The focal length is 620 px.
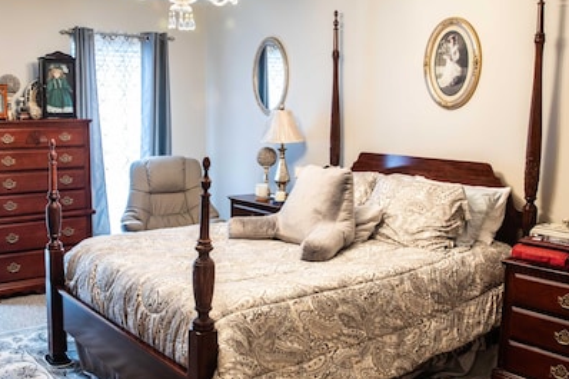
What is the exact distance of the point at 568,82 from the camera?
343 centimetres

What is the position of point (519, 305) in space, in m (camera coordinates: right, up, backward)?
(1.16, -0.57, -3.14)

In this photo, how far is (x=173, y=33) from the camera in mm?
5763

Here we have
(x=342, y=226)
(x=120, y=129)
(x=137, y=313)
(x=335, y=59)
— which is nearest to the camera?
(x=137, y=313)

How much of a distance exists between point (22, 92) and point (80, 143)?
68 centimetres

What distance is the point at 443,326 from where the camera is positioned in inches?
122

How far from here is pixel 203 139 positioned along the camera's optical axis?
19.9 feet

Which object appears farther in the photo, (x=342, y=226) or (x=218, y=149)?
(x=218, y=149)

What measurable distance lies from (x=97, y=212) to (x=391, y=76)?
275 cm

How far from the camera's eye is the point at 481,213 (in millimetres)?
3518

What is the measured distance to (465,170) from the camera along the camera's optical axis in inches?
151

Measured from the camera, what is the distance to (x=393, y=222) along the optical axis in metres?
3.57

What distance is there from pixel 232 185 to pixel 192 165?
100 cm

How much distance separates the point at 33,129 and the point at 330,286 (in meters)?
3.02

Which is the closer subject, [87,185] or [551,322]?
[551,322]

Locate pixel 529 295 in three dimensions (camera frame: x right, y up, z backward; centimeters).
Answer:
(119, -52, -310)

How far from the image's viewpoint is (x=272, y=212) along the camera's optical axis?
4467 mm

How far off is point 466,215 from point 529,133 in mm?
552

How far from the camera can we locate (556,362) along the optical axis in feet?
9.90

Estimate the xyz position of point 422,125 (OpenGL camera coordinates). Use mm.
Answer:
(895, 418, -4128)

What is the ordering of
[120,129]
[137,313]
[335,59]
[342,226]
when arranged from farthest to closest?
[120,129], [335,59], [342,226], [137,313]

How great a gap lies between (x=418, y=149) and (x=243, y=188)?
6.56ft

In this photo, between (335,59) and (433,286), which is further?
(335,59)
